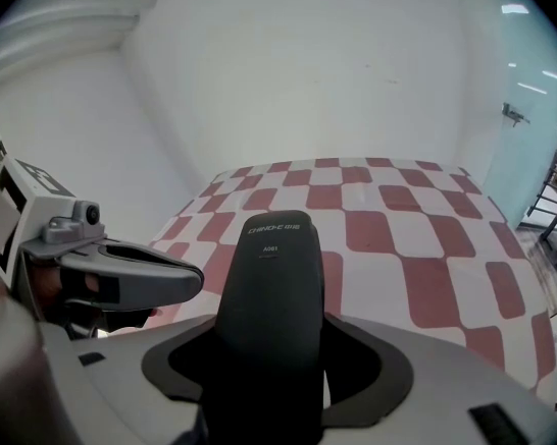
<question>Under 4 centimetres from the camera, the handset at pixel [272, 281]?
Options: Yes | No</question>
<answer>No</answer>
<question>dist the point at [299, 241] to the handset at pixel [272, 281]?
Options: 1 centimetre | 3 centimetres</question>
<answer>3 centimetres</answer>
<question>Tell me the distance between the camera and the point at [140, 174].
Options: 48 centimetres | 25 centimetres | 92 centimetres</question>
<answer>92 centimetres</answer>
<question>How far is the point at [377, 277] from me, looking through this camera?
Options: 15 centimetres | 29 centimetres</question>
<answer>15 centimetres</answer>
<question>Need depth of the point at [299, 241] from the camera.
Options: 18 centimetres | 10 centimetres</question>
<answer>10 centimetres</answer>
